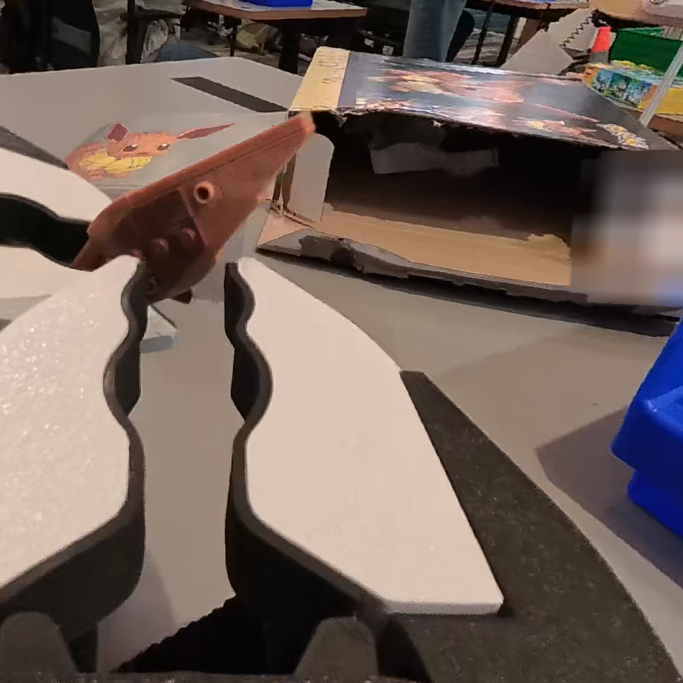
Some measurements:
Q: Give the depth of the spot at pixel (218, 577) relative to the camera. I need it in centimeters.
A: 20.5 centimeters
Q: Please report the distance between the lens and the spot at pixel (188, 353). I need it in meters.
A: 0.297 meters
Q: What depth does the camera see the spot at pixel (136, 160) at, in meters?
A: 0.321 meters
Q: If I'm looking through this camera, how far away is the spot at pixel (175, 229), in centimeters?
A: 14.3 centimeters
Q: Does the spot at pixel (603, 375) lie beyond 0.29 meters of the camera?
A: yes
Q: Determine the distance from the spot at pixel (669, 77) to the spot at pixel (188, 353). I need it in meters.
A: 0.482 meters
